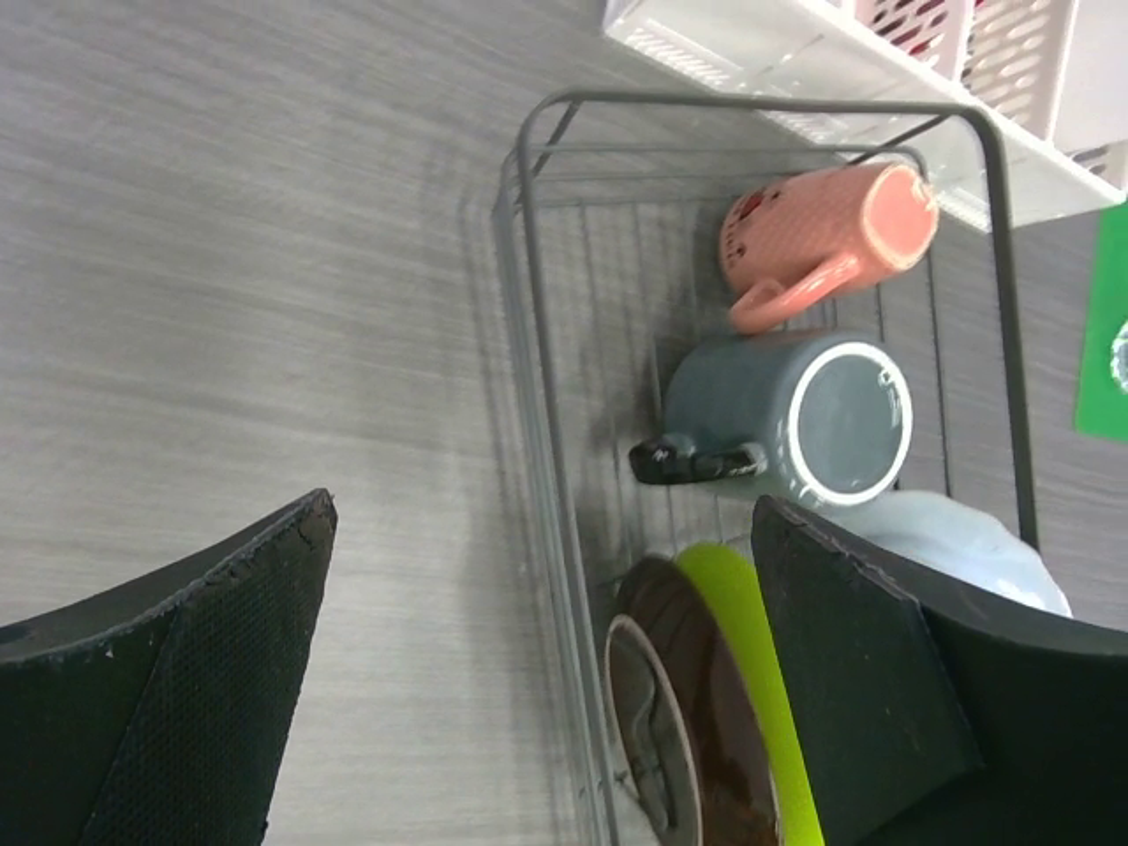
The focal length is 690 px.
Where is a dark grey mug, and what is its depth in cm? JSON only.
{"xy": [797, 415], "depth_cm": 28.9}
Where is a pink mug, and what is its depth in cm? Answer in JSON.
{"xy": [813, 237], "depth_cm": 31.8}
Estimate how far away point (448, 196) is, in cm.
33.3
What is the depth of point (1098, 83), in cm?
41.5
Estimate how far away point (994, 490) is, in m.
0.51
